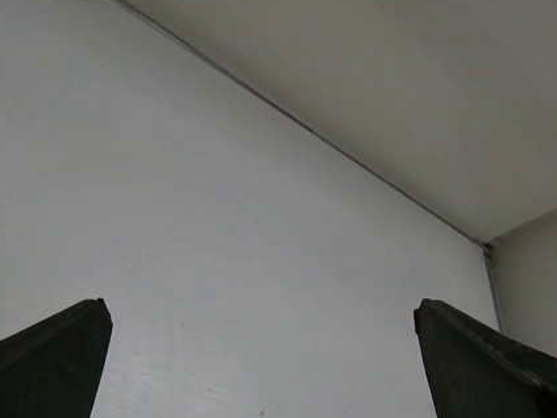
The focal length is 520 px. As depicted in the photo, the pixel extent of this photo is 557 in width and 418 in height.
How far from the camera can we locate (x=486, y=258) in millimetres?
1119

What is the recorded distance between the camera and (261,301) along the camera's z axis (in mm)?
625

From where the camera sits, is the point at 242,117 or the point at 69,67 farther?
the point at 242,117

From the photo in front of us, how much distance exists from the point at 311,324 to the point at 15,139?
15.84 inches

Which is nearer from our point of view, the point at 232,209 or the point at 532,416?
the point at 532,416

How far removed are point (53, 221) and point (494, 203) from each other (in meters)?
0.832

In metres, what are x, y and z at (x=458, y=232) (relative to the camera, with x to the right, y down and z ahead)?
(0.380, 0.049, 1.080)

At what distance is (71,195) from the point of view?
529 mm

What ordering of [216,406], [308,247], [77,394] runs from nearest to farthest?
[77,394] → [216,406] → [308,247]

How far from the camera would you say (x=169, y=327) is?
0.526m

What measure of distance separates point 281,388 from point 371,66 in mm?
497

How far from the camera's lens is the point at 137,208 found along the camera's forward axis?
1.886ft

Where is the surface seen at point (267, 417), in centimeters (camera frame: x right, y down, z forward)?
(-1.2, 23.0, 55.0)

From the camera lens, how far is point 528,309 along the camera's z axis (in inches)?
41.18

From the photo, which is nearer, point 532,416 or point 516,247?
point 532,416

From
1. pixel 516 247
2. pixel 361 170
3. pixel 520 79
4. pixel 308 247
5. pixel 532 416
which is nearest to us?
pixel 532 416

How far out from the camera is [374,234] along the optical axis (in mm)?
860

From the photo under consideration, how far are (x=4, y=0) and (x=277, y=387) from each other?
21.04 inches

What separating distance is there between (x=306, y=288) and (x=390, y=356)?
0.173 metres

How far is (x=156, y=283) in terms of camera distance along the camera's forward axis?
543 millimetres

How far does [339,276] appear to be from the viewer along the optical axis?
0.746 m

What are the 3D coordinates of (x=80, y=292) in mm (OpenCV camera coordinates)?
(-187, 80, 484)

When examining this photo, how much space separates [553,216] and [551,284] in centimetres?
15.4
